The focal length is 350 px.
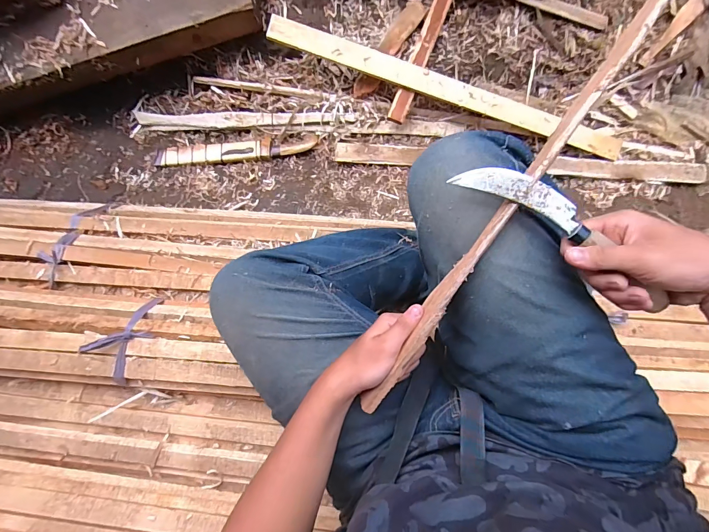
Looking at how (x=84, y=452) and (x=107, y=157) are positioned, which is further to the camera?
(x=107, y=157)

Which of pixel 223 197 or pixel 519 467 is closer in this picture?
pixel 519 467

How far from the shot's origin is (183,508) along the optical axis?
0.554 m

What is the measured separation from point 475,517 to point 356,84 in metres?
0.981

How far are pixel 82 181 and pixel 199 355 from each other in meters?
0.795

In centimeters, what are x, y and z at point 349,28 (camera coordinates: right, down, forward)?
(-1.4, -63.4, 94.4)

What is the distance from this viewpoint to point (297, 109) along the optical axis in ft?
3.259

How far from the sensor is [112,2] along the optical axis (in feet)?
2.847

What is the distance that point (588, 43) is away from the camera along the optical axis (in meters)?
0.903

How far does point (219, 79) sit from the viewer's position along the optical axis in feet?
3.372

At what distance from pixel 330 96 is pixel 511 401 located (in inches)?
35.73

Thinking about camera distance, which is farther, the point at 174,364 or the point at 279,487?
the point at 174,364

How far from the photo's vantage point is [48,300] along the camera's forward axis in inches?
24.23

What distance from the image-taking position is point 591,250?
0.952 ft

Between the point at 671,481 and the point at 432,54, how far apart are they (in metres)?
0.968

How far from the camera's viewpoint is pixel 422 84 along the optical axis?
2.957 feet

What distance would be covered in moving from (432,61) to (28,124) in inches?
45.94

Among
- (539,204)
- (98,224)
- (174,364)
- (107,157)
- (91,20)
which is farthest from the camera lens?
(107,157)

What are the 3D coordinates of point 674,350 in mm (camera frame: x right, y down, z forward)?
(491, 130, 544)

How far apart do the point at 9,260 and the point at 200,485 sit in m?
0.577

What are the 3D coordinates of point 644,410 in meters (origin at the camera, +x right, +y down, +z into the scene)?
(0.266, 0.133, 0.325)

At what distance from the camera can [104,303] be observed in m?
0.616

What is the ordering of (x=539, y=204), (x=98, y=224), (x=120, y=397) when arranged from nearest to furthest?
1. (x=539, y=204)
2. (x=120, y=397)
3. (x=98, y=224)
